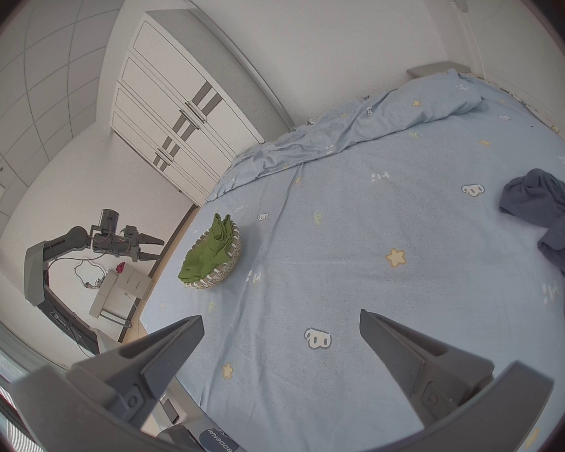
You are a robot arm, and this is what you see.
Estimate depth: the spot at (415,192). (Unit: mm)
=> Estimated at 318 mm.
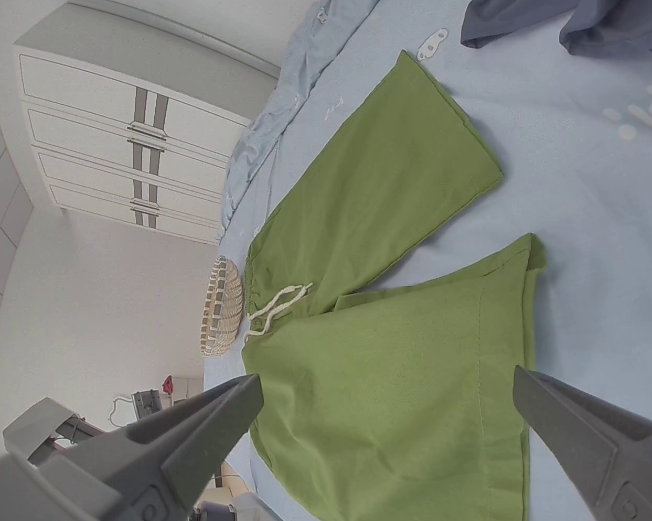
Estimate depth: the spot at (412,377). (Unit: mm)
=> Estimated at 157 mm.
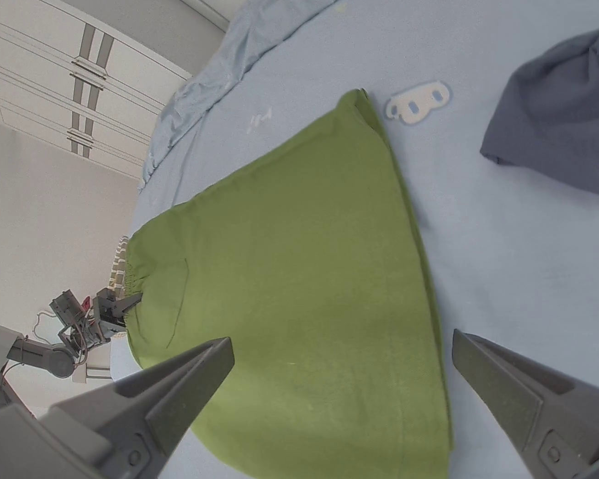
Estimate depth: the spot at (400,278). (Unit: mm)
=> Estimated at 120 mm.
